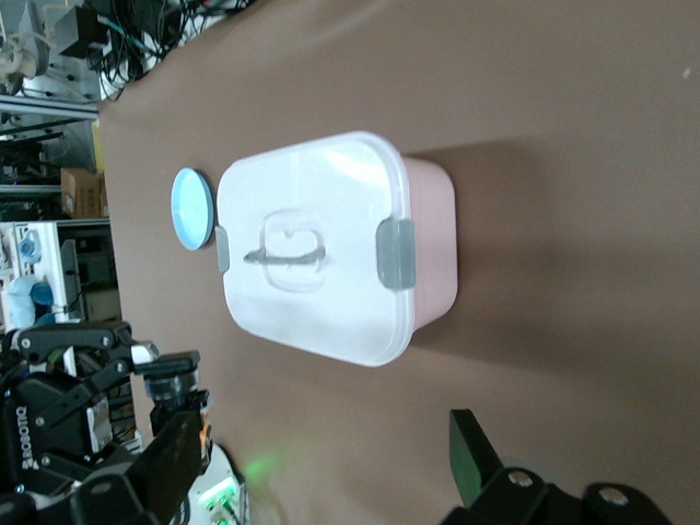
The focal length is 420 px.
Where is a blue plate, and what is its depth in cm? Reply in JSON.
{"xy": [190, 197], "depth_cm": 97.5}
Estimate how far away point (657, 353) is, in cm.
38.7
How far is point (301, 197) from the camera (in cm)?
48.1
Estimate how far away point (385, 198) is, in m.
0.394
